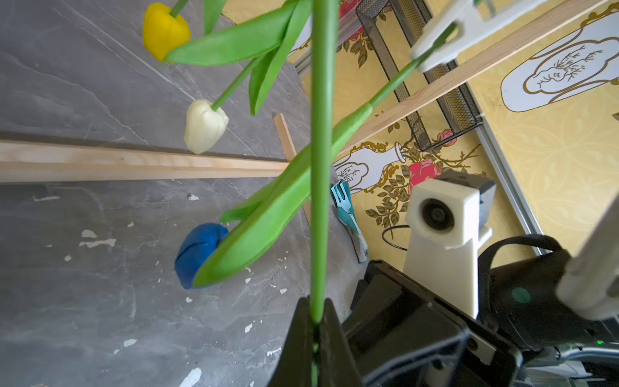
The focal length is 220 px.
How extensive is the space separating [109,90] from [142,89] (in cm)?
3.6

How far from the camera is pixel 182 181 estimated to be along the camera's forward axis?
0.28 meters

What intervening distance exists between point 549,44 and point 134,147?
33.72 inches

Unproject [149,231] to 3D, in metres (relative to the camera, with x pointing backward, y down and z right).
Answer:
(-0.226, 0.043, -0.170)

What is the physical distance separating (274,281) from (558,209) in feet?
2.25

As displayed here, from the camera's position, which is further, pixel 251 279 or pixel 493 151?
pixel 493 151

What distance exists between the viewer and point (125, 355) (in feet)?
0.59

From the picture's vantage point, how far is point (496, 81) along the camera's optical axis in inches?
22.06

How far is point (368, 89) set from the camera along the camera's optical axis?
71.3 centimetres

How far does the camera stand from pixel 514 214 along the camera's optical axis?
0.55 metres

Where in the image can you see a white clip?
(435, 44)

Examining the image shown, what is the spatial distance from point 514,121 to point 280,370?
0.75 meters

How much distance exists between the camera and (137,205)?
0.23 metres

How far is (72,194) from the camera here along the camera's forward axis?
190 millimetres

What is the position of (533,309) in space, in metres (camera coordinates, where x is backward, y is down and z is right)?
(-0.155, 0.082, 0.159)

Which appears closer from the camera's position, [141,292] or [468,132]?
[141,292]

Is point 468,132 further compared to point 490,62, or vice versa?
point 468,132

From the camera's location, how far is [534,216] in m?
0.52
